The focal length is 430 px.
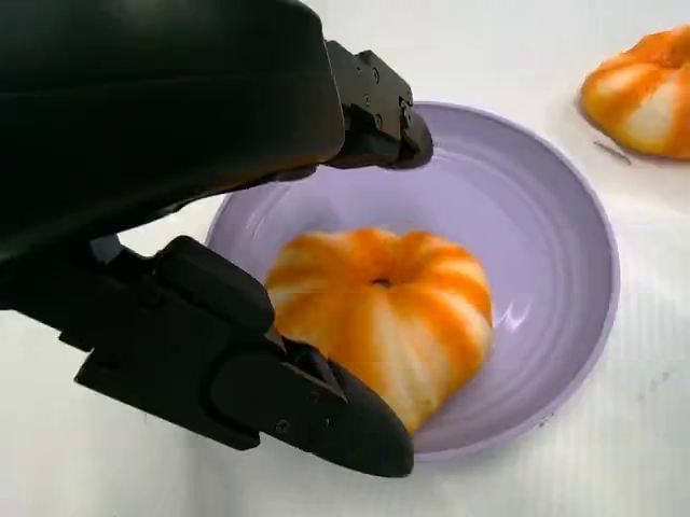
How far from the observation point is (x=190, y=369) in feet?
0.276

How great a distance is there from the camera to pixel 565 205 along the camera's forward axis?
0.208m

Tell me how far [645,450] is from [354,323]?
130 millimetres

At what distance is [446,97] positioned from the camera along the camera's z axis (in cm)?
28.0

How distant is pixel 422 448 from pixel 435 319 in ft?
0.166

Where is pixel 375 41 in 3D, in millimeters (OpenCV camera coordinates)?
(19, -166, 319)

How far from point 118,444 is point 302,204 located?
15.3 cm

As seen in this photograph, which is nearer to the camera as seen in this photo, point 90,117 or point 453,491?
point 90,117

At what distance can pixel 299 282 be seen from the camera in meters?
0.181

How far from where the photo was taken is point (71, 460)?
202mm

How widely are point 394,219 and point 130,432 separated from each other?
171mm

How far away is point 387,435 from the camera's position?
10.6 centimetres

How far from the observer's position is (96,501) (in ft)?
0.626

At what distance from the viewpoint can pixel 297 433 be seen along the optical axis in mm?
96

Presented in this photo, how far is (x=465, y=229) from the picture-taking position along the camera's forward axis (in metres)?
0.224

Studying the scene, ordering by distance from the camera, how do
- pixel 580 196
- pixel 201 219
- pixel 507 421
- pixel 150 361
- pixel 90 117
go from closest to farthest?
pixel 90 117 → pixel 150 361 → pixel 507 421 → pixel 580 196 → pixel 201 219

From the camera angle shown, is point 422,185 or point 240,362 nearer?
point 240,362

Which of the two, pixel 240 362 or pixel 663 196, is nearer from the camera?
pixel 240 362

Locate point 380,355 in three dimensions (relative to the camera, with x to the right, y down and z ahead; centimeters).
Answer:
(1.1, 3.5, 15.6)

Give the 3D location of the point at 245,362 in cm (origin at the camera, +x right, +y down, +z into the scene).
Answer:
(-2.2, 2.1, 8.8)

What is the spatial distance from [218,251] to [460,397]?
0.446ft

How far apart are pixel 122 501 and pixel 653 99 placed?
0.329 meters

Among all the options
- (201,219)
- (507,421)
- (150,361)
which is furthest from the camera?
(201,219)
